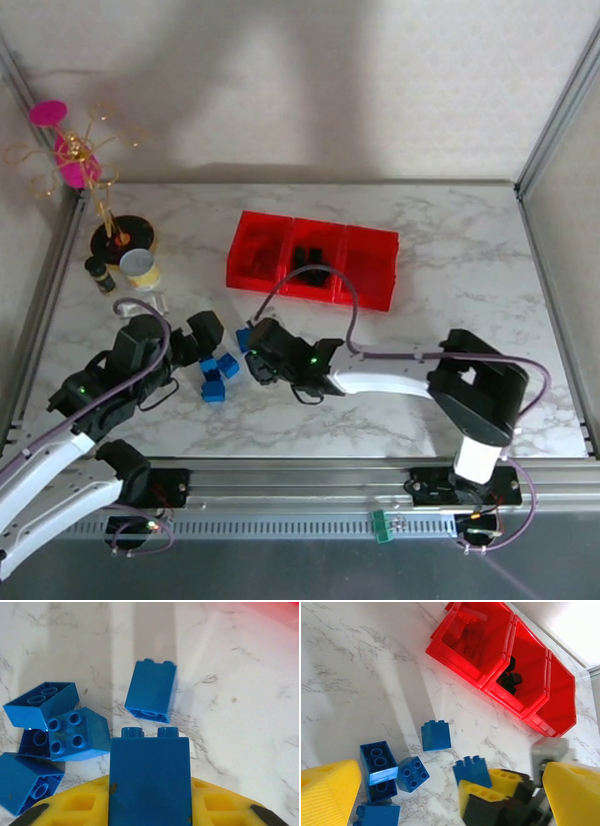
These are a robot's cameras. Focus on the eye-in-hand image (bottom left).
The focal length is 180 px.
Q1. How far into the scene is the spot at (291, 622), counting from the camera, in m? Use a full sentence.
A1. The spot at (291, 622) is at a depth of 0.159m.

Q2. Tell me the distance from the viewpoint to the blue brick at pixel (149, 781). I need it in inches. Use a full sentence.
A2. Measured from the camera, the blue brick at pixel (149, 781) is 2.6in away.

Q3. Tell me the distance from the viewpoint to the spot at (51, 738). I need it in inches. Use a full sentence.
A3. The distance from the camera to the spot at (51, 738) is 5.1in.

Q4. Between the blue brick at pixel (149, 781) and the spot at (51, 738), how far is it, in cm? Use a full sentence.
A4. The spot at (51, 738) and the blue brick at pixel (149, 781) sit about 9.3cm from each other.

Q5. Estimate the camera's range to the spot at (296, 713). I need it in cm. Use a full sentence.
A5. In this image, the depth of the spot at (296, 713) is roughly 14.1cm.

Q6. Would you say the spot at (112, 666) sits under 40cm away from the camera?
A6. Yes

